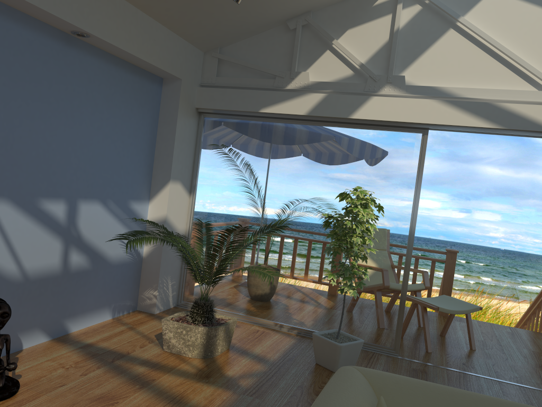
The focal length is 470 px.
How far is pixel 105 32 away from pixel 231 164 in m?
1.73

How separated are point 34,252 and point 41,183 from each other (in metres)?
0.48

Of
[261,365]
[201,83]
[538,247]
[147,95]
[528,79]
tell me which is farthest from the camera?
[538,247]

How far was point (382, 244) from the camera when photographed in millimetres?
4135

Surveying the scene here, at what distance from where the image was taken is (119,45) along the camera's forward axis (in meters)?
3.47

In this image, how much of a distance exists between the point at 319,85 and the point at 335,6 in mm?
733

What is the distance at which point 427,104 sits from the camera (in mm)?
3902

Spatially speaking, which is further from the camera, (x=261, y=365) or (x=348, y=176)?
(x=348, y=176)

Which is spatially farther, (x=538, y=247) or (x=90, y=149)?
(x=538, y=247)

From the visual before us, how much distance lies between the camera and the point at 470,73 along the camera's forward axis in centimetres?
388

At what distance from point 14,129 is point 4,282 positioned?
98 cm

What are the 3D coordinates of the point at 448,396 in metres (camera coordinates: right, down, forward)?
(0.65, 0.71, 1.72)

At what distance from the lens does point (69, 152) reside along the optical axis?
341cm

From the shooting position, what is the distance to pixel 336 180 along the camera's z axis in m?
4.27

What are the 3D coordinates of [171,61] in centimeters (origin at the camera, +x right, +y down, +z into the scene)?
(-87, -125, 413)

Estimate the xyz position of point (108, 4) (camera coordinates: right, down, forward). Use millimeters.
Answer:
(-1143, -1401, 3308)

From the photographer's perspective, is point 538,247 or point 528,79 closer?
point 528,79

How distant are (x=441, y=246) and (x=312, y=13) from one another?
23.5 ft

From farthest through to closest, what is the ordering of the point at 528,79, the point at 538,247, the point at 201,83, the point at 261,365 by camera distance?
the point at 538,247 → the point at 201,83 → the point at 528,79 → the point at 261,365

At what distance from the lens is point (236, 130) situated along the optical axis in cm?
460

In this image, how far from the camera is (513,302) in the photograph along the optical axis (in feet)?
31.6

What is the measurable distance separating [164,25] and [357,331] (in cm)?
313

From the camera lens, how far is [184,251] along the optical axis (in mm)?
3676
